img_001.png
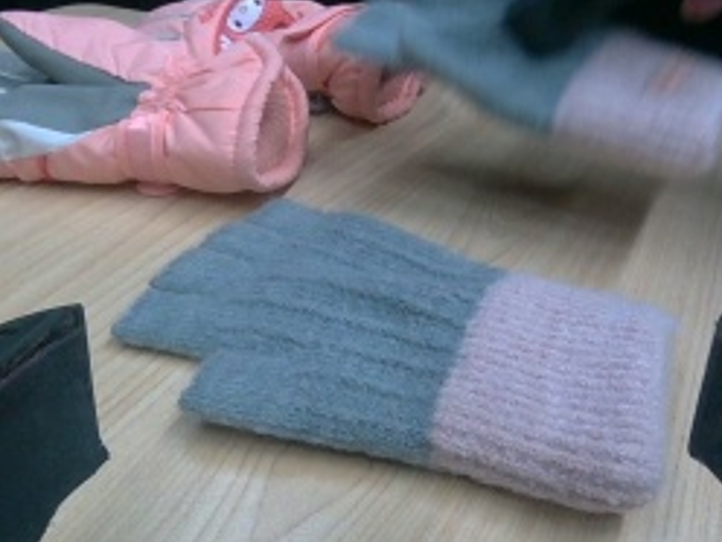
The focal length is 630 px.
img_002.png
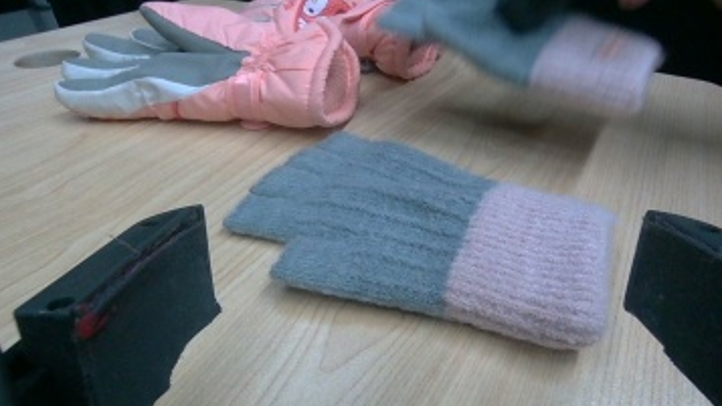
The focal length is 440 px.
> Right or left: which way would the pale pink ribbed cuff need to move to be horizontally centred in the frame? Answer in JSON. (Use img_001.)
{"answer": "left"}
